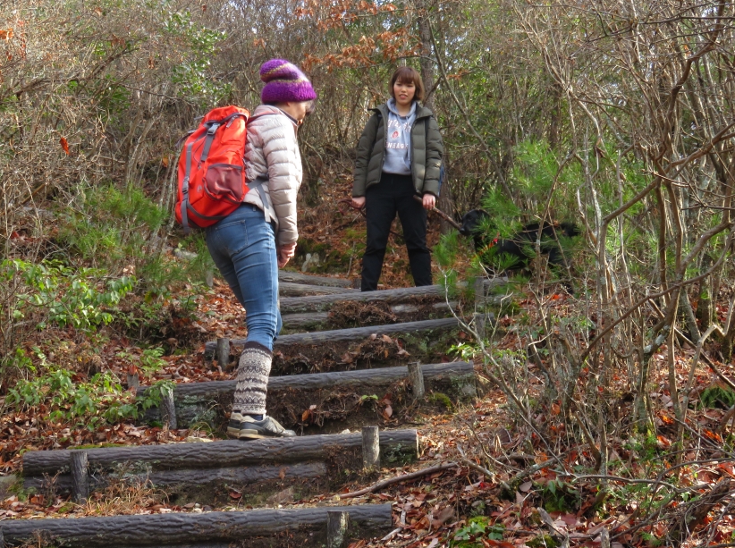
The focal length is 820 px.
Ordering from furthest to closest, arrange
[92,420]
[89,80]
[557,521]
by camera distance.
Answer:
[89,80] > [92,420] > [557,521]

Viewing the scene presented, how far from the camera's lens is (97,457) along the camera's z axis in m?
4.81

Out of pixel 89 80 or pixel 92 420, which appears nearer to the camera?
pixel 92 420

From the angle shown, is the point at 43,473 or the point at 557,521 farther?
the point at 43,473

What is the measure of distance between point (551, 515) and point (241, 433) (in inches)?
74.6

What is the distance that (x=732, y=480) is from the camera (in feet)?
9.83

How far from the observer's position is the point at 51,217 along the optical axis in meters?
6.86

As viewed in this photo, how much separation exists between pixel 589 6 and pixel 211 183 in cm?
247

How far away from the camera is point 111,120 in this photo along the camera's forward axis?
8.78 m

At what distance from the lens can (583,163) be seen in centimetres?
436

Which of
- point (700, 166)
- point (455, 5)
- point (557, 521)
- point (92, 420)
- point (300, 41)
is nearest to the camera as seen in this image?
point (557, 521)

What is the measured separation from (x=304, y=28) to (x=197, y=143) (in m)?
7.09

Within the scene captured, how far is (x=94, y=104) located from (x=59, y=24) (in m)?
0.91

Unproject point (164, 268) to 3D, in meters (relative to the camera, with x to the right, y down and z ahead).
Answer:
(-1.77, -0.05, 7.24)

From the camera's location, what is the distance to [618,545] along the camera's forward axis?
3.26 meters

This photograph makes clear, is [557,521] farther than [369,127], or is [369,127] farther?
[369,127]

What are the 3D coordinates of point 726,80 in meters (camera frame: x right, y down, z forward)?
(1.94, -1.05, 4.41)

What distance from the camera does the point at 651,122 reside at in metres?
4.29

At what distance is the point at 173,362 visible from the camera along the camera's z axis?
22.0 ft

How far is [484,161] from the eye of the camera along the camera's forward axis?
392 inches

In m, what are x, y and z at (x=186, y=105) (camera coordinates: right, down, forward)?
(-2.15, -2.00, 9.81)

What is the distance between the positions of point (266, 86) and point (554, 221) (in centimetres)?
207

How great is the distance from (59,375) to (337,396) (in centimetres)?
189
